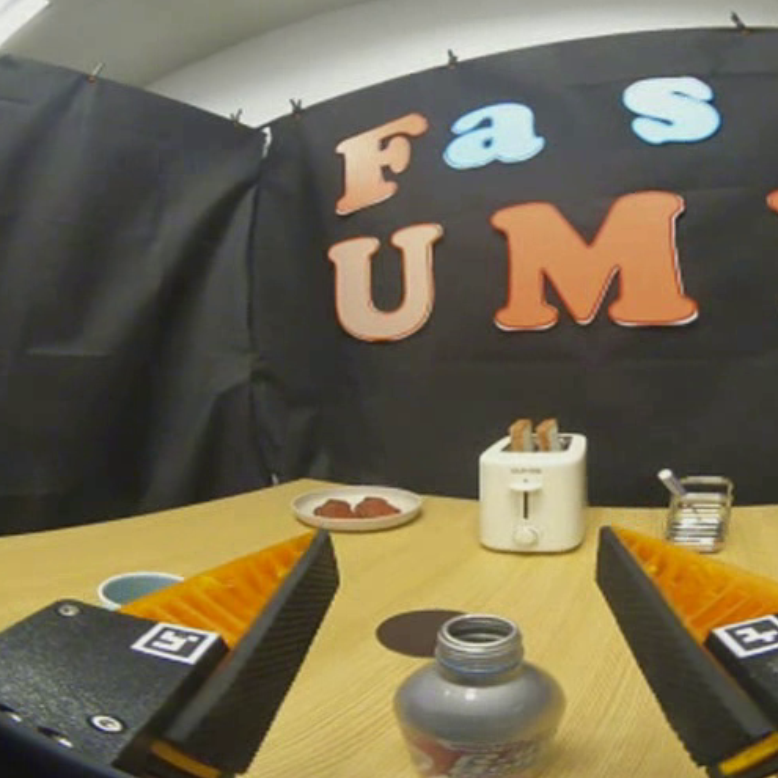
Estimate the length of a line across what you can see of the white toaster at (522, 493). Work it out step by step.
Actual size ~ 12.7 cm
Opposite edges: (480, 493), (585, 493)
Size in the image = 585 - 480 = 105 px
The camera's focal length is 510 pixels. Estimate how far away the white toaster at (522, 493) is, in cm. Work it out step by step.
Depth = focal length * actual size / size in the image = 510 * 12.7 / 105 = 61.7 cm
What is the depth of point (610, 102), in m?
0.865
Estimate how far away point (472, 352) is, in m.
0.978
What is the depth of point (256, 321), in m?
1.169
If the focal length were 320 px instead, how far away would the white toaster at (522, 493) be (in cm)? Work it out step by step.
Depth = focal length * actual size / size in the image = 320 * 12.7 / 105 = 38.7 cm
